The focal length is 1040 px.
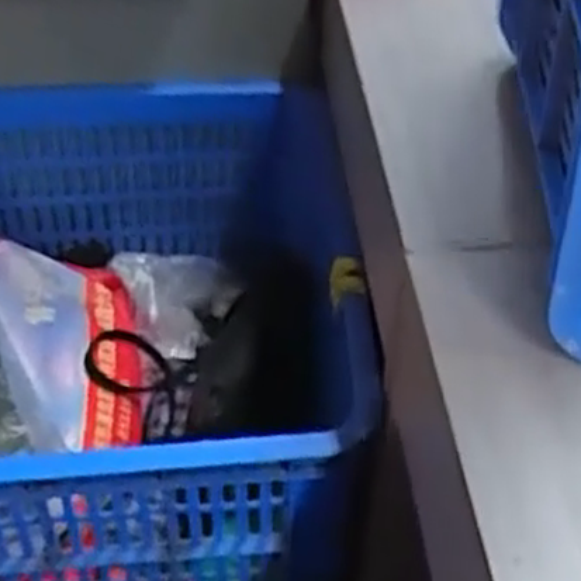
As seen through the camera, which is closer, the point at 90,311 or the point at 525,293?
the point at 525,293

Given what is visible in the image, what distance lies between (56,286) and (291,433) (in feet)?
1.224

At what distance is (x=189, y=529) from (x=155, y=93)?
0.393 m

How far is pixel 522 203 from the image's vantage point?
60.6 centimetres

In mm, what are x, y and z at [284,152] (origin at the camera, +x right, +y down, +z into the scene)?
(-5, -128, 958)

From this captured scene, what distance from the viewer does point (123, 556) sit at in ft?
2.444

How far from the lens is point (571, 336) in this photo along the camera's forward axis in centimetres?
51.9

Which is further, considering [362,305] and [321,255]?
[321,255]

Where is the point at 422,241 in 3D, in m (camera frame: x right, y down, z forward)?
(0.077, -0.029, 0.604)

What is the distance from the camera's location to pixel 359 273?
0.749m

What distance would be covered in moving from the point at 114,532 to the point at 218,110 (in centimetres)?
39.2

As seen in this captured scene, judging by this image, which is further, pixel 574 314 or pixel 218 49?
pixel 218 49

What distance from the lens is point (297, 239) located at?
3.359ft

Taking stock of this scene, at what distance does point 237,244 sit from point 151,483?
1.392 ft

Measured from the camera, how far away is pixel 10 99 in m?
0.919

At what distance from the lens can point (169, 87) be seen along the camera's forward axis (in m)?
0.927

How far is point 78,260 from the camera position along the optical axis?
1.027 metres

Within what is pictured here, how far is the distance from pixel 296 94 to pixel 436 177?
0.958 ft

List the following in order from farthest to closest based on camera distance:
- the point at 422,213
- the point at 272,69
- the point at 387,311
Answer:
the point at 272,69
the point at 387,311
the point at 422,213

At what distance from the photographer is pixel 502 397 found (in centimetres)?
51.1

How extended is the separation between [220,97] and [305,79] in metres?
0.087

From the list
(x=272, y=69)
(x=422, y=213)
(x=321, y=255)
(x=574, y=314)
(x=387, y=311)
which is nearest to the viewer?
(x=574, y=314)

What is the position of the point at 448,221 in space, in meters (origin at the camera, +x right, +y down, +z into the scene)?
(0.094, -0.041, 0.612)
